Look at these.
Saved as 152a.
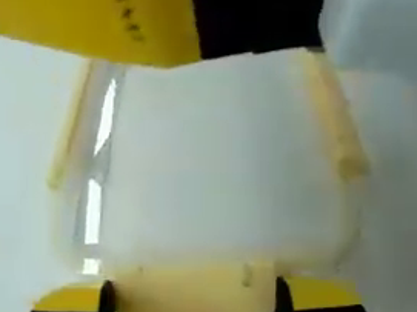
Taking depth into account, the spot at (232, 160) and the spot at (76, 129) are 99mm apart.
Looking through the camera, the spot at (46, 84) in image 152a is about 221mm away.
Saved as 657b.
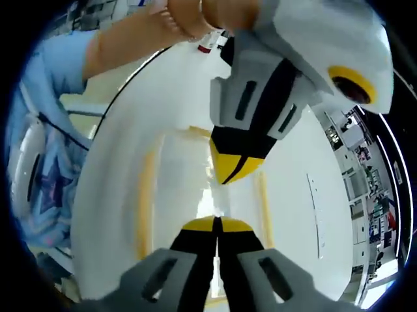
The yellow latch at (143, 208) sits 165mm from the camera.
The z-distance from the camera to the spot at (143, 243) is 140mm.
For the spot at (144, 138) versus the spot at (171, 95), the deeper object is the spot at (171, 95).
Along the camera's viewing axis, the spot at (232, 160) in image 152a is 162mm out.
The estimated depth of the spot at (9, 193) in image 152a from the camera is 168mm.
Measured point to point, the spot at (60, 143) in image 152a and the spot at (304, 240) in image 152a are 146mm apart.
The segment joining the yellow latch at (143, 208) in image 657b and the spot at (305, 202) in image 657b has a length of 397mm.
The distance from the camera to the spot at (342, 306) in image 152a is 84mm.
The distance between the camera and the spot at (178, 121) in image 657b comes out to 267mm.
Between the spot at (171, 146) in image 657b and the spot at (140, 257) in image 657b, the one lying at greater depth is the spot at (171, 146) in image 657b.
